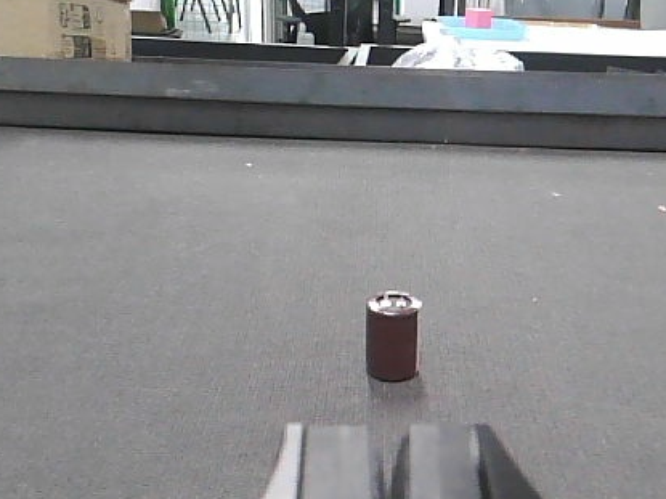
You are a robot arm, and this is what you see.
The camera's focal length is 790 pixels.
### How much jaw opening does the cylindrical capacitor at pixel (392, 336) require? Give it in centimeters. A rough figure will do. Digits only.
3

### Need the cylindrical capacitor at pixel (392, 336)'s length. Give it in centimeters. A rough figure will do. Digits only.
5

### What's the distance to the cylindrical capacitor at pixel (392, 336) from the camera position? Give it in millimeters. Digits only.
427

